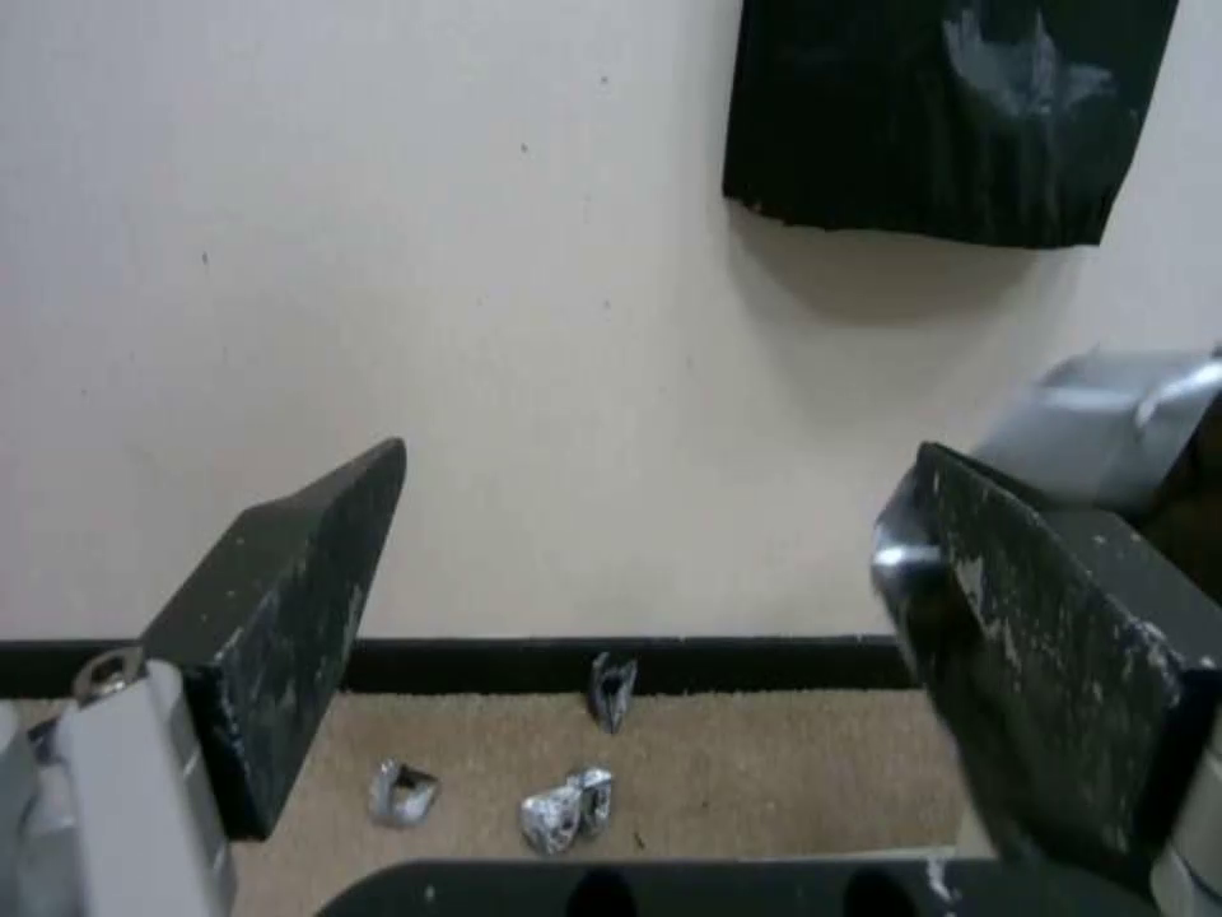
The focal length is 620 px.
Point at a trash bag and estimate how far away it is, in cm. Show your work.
Position in the image: (956, 119)
Endpoints: (730, 124), (1142, 124)
Span in the image = 1142 - 730 = 412 px
Real span ≈ 30.5 cm
Depth = focal length * real span / span in the image = 620 * 30.5 / 412 = 45.9 cm
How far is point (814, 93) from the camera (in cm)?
44.7
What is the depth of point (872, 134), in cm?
44.4
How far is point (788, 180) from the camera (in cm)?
47.2
